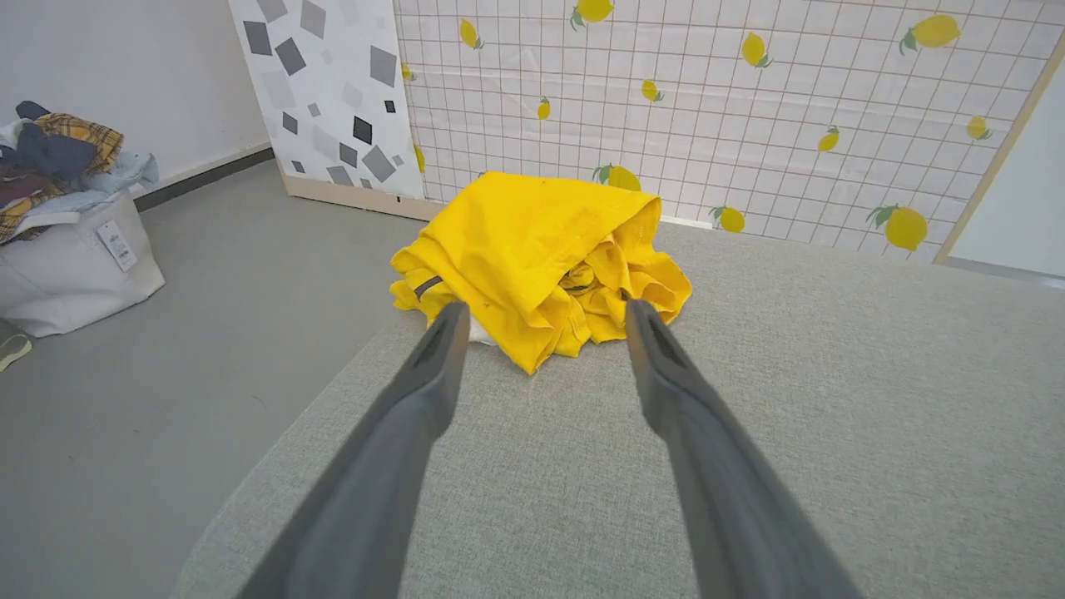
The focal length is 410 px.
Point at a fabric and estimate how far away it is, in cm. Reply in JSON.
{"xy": [534, 248], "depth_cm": 28.7}
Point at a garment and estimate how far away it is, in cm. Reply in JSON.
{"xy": [105, 136], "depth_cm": 83.2}
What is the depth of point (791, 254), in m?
0.423
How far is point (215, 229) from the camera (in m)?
1.305
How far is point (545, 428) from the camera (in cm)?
25.7
